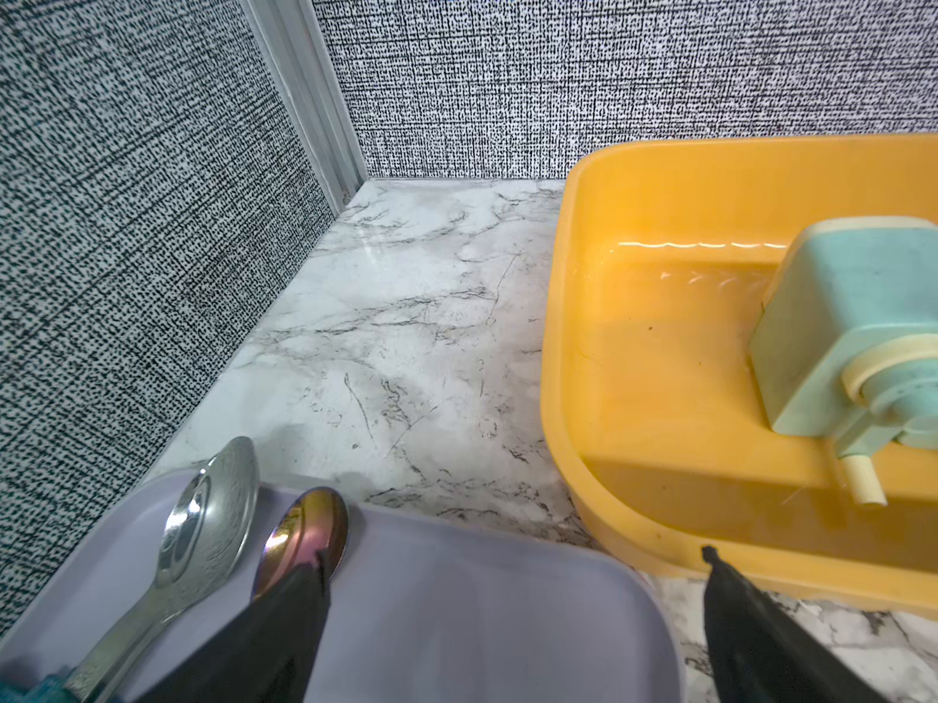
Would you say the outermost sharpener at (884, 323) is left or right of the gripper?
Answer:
right
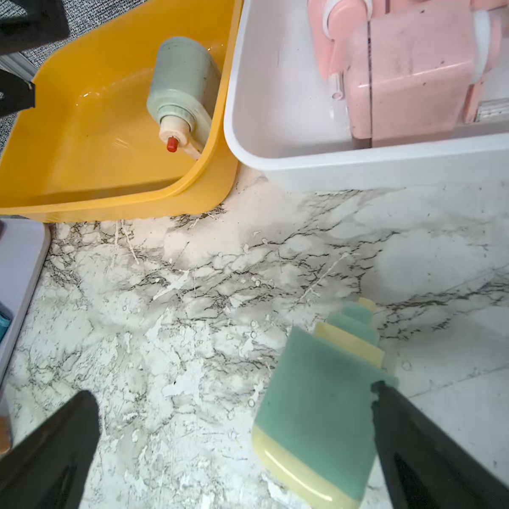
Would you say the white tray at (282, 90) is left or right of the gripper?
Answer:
right
